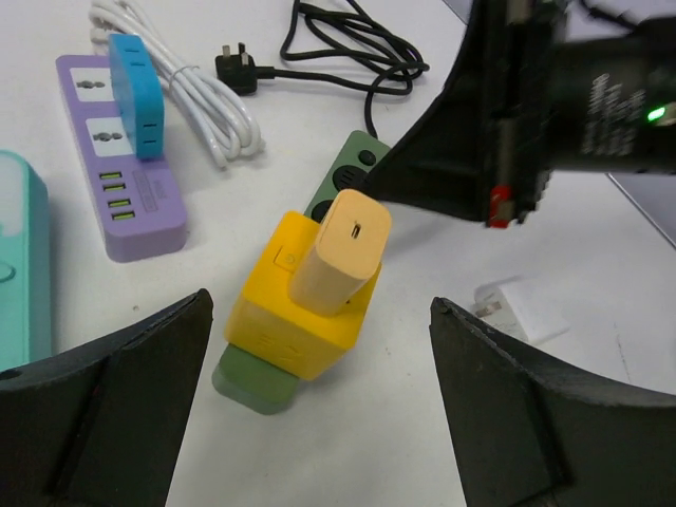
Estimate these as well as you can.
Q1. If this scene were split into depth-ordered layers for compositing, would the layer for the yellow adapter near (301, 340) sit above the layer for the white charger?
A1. yes

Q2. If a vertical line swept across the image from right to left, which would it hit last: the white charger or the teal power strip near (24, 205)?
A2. the teal power strip

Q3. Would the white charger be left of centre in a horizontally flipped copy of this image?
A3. yes

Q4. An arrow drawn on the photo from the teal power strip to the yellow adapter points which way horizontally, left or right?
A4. right

